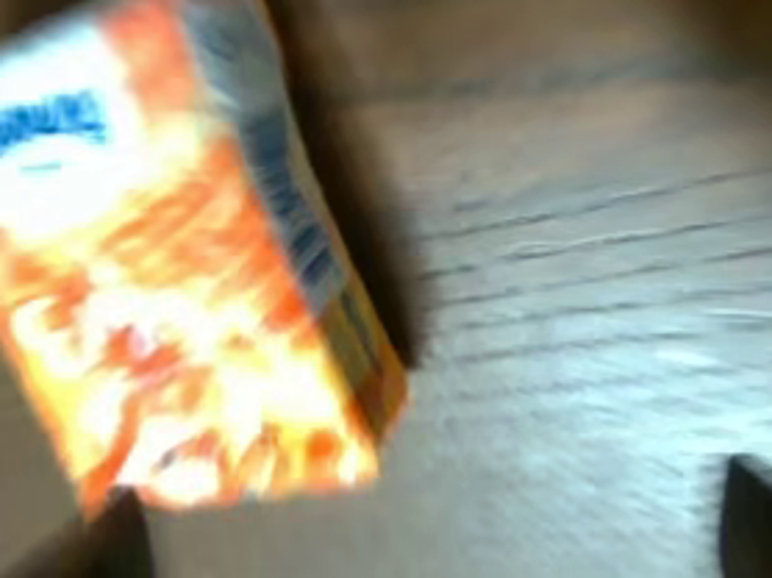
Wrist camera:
Could a parallel gripper set to 0.09 m close around the packet at column 104, row 154? Return JSON.

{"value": true}

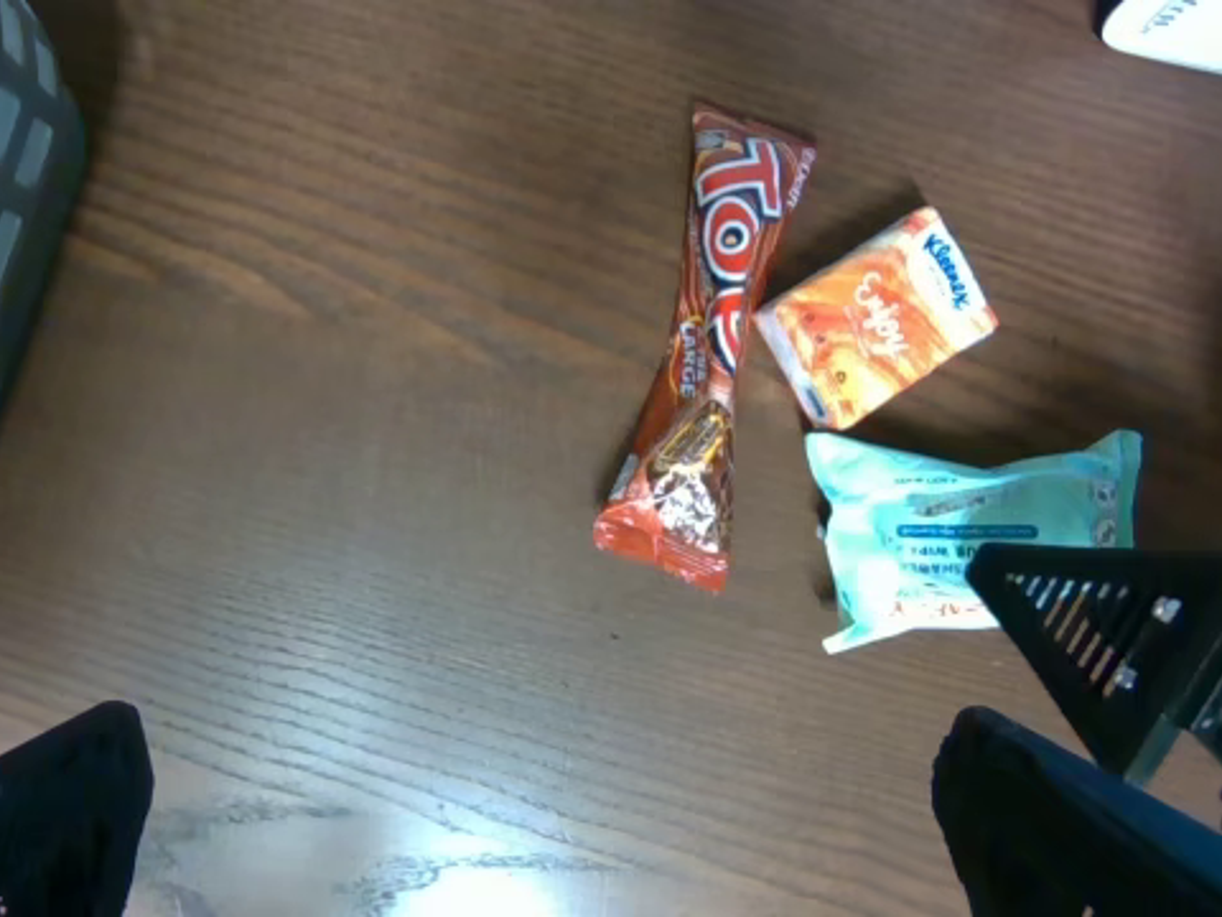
Could a parallel gripper set to 0.024 m close around the orange packet at column 864, row 329? Return JSON.

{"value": false}

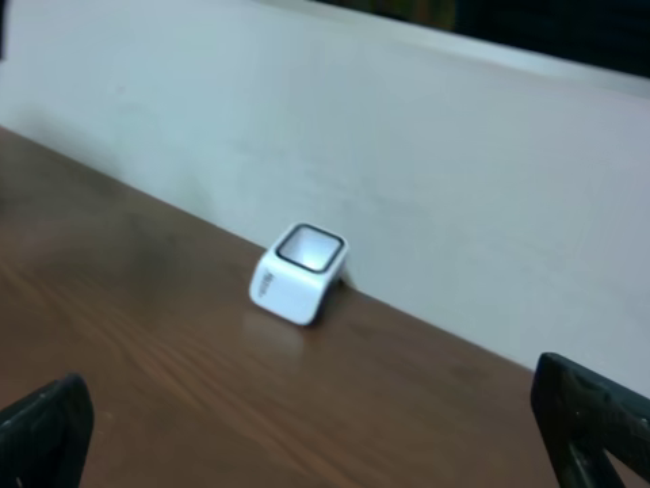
Could a parallel gripper set to 0.2 m close around the white barcode scanner? Return JSON.

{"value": true}

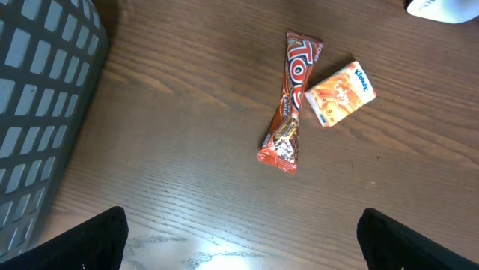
Could a parallel gripper set to 0.02 m close around the orange box? Return JSON.

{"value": false}

